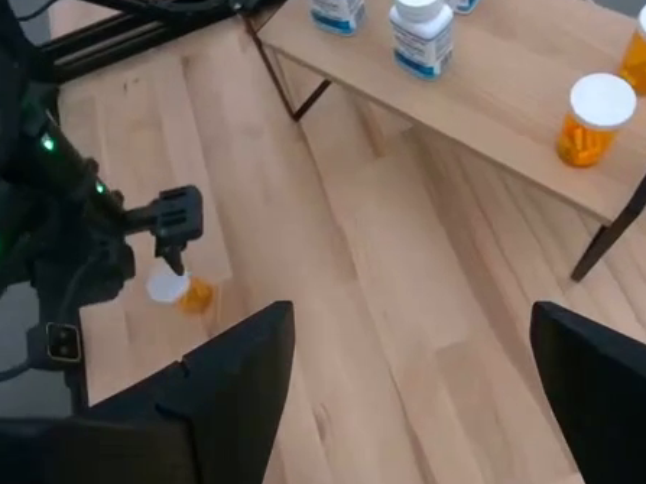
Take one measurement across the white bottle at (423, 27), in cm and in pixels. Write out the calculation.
Real size ≈ 4.9 cm
Opposite edges: (393, 27), (451, 27)
Apparent size = 451 − 393 = 58 px
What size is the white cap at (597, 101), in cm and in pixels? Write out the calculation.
Real size ≈ 4.4 cm
Opposite edges: (571, 101), (636, 101)
Apparent size = 636 − 571 = 65 px
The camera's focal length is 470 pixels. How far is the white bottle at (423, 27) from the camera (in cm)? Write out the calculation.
Distance = focal length × real size ÷ apparent size = 470 × 4.9 ÷ 58 = 39.7 cm
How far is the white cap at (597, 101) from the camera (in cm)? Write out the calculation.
Distance = focal length × real size ÷ apparent size = 470 × 4.4 ÷ 65 = 31.8 cm
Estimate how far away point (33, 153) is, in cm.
31.5
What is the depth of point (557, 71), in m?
0.423
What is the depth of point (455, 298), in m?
0.509
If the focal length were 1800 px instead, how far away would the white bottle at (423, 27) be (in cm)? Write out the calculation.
Distance = focal length × real size ÷ apparent size = 1800 × 4.9 ÷ 58 = 152.1 cm
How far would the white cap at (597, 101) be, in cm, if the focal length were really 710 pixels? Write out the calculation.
Distance = focal length × real size ÷ apparent size = 710 × 4.4 ÷ 65 = 48.1 cm
